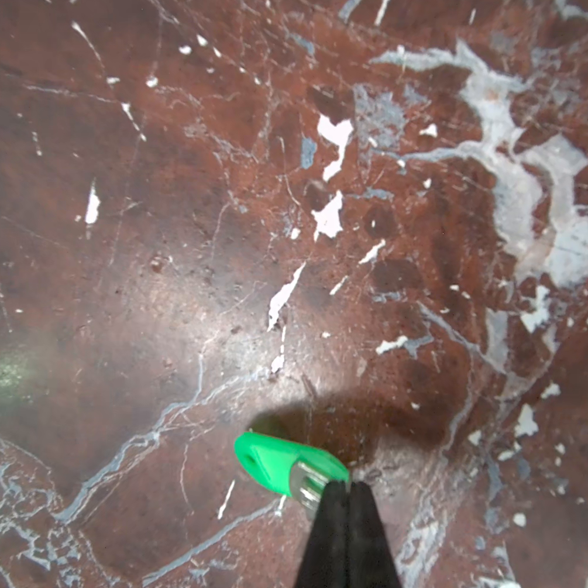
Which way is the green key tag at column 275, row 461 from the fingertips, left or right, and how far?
Left by 1.9 centimetres.
